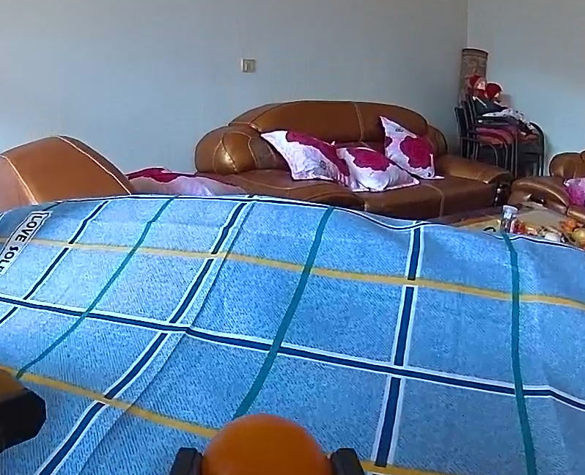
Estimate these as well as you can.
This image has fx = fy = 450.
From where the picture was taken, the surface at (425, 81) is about 12.3 feet away.
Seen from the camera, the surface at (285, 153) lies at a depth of 7.7 feet.
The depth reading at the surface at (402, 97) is 11.8 feet.
